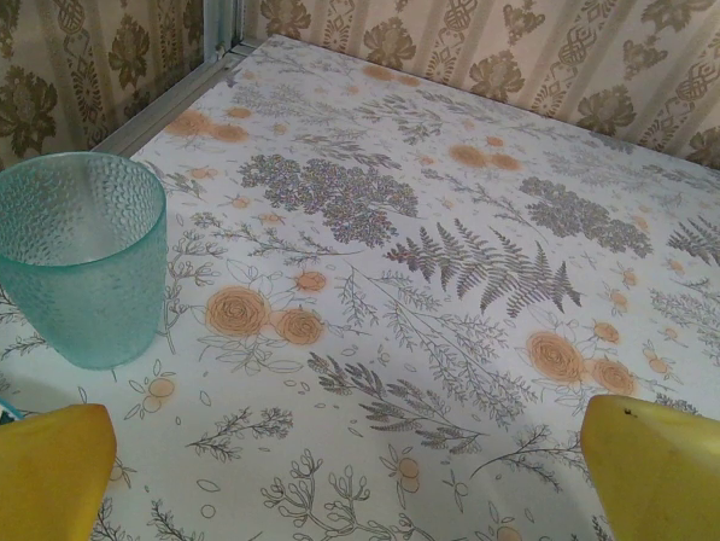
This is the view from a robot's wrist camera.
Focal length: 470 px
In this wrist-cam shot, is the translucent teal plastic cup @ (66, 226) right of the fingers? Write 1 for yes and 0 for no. 0
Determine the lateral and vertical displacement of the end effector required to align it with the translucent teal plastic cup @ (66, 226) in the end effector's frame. 14.2 cm left, 2.1 cm down
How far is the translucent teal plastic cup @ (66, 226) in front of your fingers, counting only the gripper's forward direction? 15.2 cm
